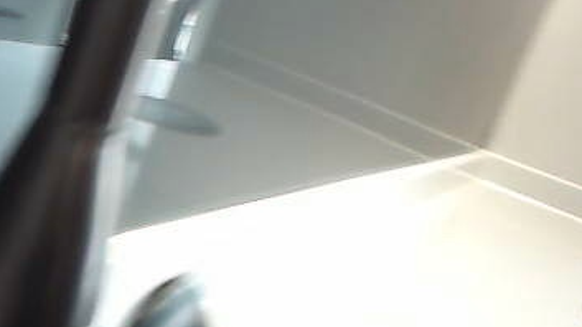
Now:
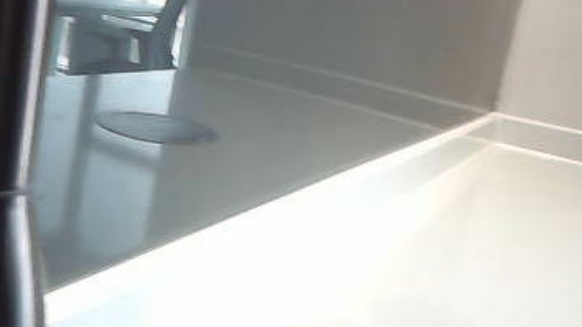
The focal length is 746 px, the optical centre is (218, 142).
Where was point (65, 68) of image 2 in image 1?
hidden
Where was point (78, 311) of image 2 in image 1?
hidden
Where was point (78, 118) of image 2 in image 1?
hidden
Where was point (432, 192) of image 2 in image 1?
[420, 216]
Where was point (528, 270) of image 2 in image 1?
[505, 301]
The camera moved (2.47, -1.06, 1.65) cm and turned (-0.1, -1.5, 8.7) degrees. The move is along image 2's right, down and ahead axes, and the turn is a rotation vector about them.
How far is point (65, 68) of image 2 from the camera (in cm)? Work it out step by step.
Match in image 1: hidden, so can't triangulate
Depth by eye ≈ 32.2 cm
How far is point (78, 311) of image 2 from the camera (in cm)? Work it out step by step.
Match in image 1: hidden, so can't triangulate
Depth by eye ≈ 33.2 cm
